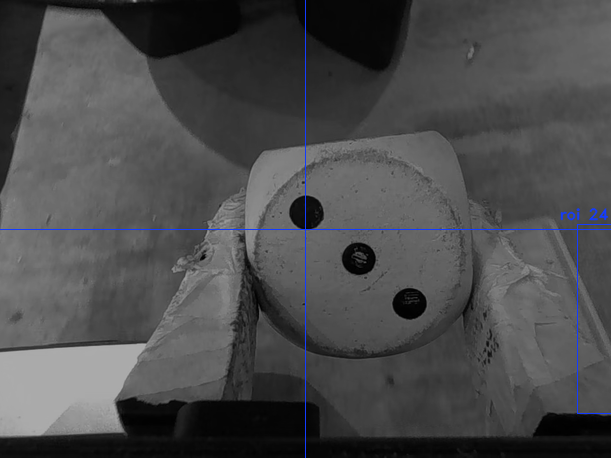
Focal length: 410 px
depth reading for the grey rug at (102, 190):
32.4 in
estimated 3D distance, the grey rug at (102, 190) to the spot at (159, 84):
10.5 in
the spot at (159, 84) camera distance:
35.5 in
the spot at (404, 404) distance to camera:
23.9 in
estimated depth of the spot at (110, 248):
30.4 in
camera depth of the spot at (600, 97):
29.3 in
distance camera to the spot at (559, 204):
26.8 in
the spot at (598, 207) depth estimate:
26.4 in
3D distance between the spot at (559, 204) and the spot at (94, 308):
32.7 in
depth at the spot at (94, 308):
28.9 in
